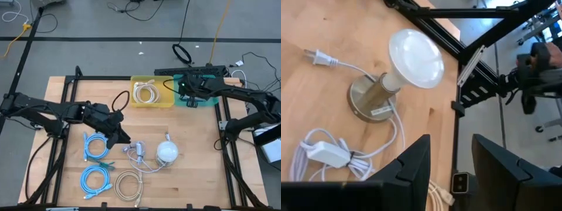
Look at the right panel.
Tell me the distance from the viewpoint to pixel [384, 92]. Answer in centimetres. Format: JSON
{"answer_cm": 33.0}

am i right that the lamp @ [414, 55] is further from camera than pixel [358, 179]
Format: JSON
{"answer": false}

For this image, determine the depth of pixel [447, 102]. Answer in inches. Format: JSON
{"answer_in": 21.4}

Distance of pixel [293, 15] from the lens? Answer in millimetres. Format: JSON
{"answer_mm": 358}

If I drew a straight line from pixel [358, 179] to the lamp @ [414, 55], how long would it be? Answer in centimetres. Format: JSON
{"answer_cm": 21.8}

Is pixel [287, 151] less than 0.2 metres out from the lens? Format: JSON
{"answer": false}

